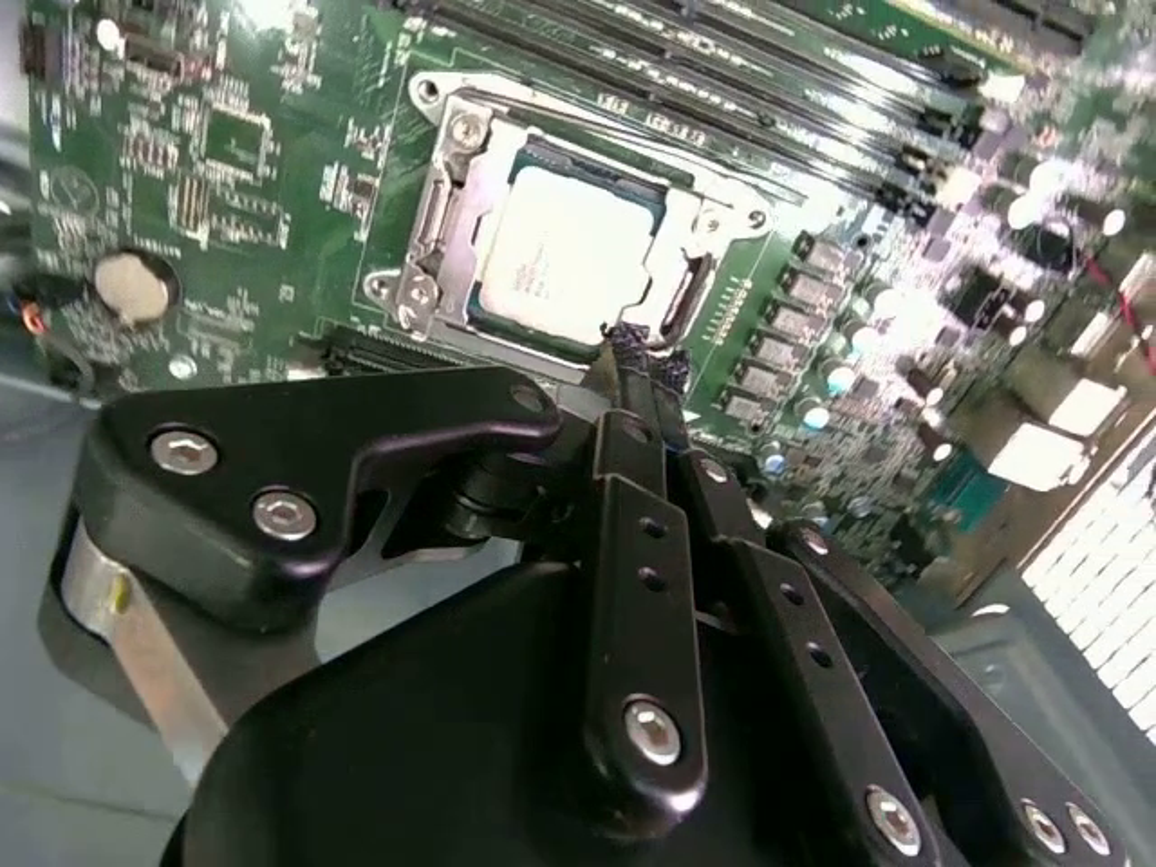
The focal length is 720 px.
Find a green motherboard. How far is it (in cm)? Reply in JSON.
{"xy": [932, 158], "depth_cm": 18.2}
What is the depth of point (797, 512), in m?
0.253
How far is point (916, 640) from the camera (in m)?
0.103
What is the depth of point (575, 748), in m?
0.061
